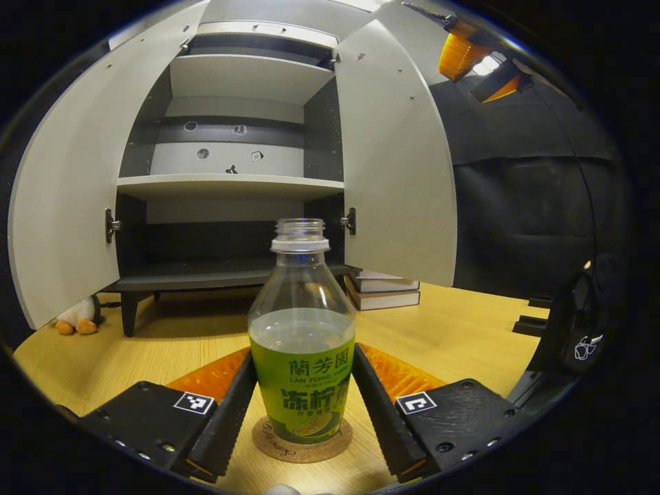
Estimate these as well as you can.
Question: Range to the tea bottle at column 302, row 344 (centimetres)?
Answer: Somewhere near 9.1 cm.

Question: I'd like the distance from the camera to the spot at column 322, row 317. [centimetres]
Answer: Maybe 10.0 cm.

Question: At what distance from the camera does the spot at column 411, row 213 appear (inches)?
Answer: 12.1 in or so.

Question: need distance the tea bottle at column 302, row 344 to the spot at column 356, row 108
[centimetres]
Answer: Roughly 48.8 cm.

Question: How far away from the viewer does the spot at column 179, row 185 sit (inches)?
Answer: Approximately 11.7 in.

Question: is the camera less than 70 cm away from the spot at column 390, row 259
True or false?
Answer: True

